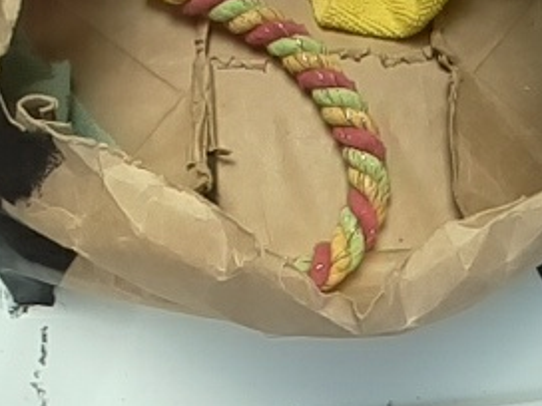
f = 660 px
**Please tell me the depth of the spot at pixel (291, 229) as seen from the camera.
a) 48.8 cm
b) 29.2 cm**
b)

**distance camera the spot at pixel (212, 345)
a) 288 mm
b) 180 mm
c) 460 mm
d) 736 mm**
a)

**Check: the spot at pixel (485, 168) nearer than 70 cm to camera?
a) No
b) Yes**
b)

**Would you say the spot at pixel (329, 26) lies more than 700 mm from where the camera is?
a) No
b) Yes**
a)

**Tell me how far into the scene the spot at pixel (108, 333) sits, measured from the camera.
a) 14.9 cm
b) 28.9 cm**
b)

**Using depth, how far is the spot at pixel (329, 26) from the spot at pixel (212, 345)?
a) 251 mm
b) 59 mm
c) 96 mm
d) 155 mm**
d)

